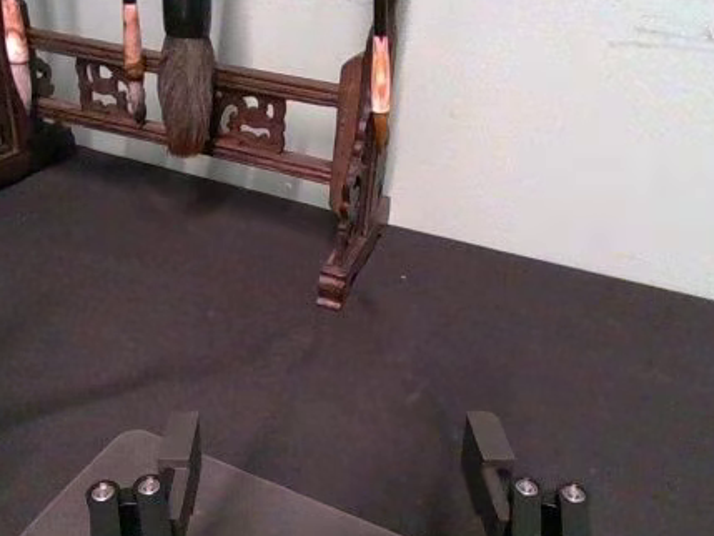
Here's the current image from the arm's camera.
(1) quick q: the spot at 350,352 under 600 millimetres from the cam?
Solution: Yes
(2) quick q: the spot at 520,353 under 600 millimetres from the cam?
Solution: Yes
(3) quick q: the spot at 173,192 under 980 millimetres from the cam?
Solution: Yes
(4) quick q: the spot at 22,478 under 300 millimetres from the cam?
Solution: Yes
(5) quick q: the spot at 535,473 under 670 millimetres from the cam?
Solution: Yes
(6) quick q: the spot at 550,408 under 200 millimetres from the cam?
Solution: No
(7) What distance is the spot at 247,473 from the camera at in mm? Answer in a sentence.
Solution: The depth of the spot at 247,473 is 264 millimetres.
